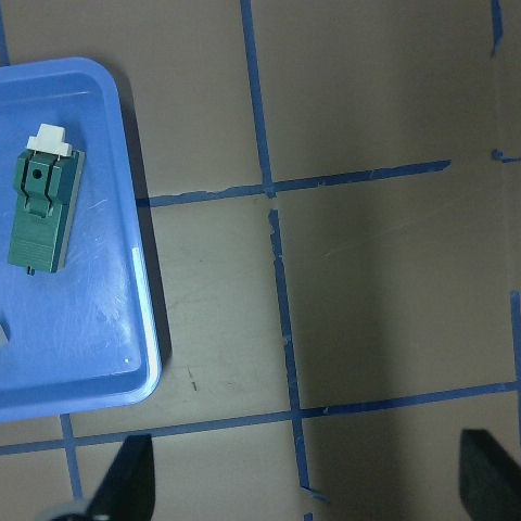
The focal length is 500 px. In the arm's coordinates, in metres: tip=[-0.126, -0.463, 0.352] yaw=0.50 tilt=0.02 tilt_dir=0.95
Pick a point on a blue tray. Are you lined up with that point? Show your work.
Blue tray: pixel (80, 352)
Where the gripper would land: (270, 283)
Error right in the picture ≈ -0.196 m
Error up in the picture ≈ -0.069 m
Picture right, in the arm's axes = (cos(yaw), sin(yaw)) = (cos(0.50), sin(0.50)) = (0.878, 0.479)
Picture up, in the arm's axes = (-sin(yaw), cos(yaw)) = (-0.479, 0.878)
Move = error right · picture right + error up · picture up = -0.196 · (0.878, 0.479) + (-0.069) · (-0.479, 0.878) = (-0.139, -0.154) m
New position = tip + move = (-0.126, -0.463) + (-0.139, -0.154) = (-0.265, -0.617) m
Length of the move = √((-0.139)² + (-0.154)²) = 0.207 m
Lined up (within 0.02 m)? 0.207 ≥ 0.02, so no
